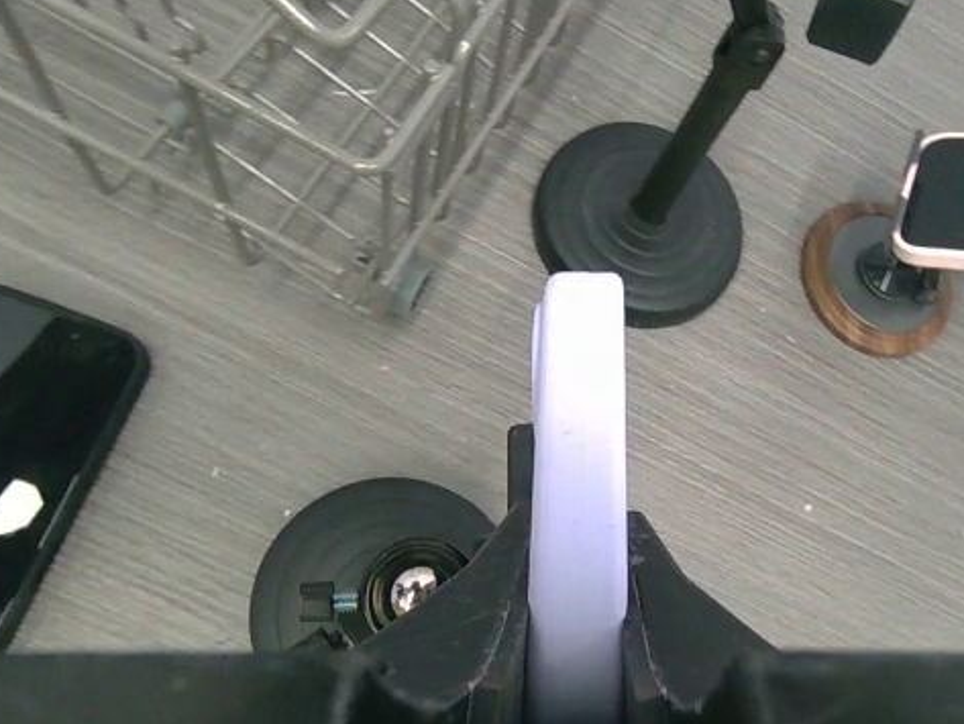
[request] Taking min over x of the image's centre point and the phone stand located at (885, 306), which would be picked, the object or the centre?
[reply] The centre
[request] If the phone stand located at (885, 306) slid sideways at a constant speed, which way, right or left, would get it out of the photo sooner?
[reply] Right
